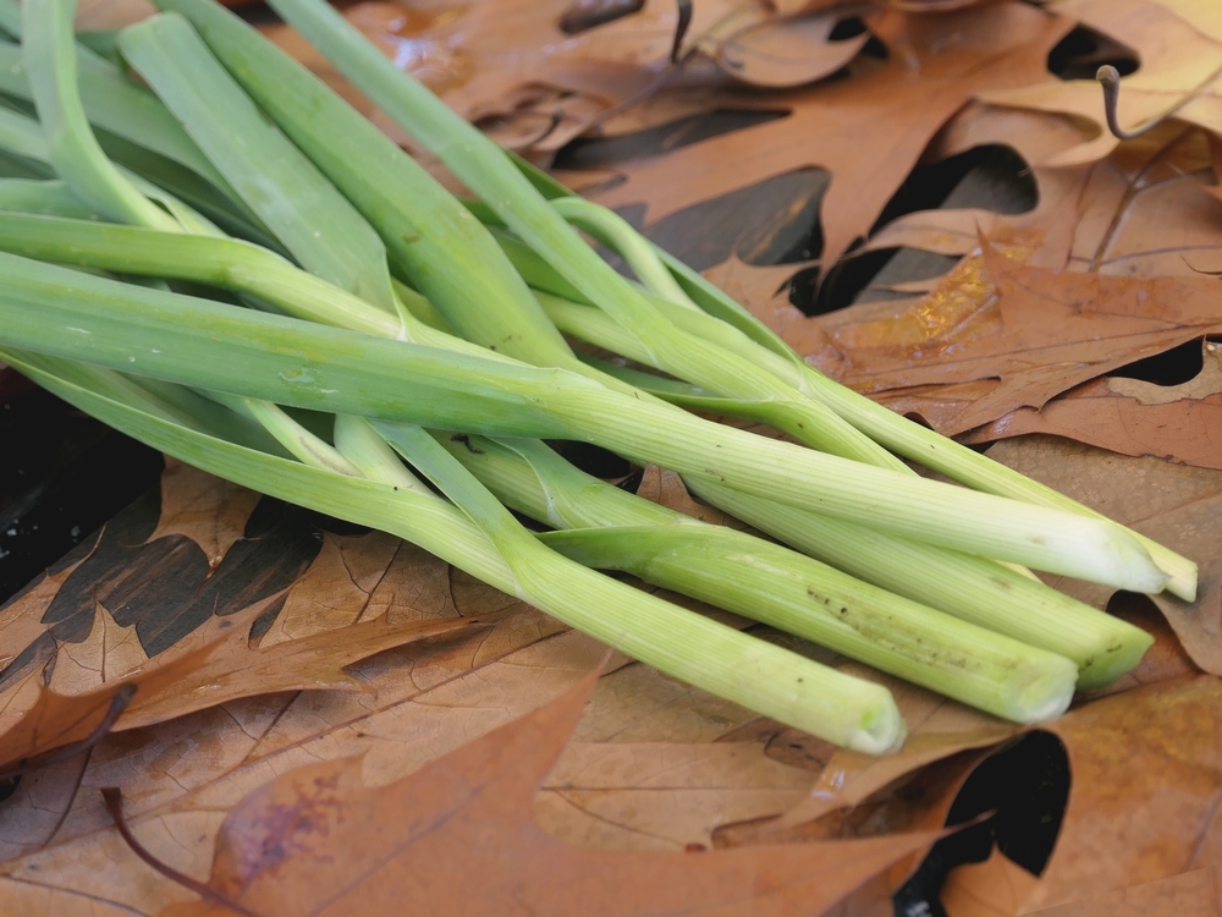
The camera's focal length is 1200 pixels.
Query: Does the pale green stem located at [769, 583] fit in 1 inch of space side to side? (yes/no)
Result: yes
